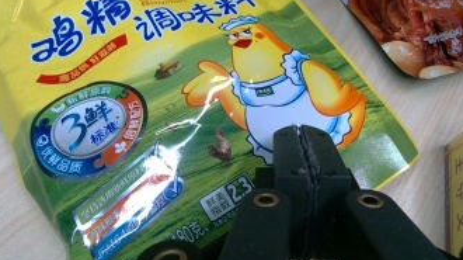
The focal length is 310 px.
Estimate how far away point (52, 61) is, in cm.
13.1
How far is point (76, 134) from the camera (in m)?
0.110
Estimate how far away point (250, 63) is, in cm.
12.8
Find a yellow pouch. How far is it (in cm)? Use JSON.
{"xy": [184, 104], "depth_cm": 11.6}
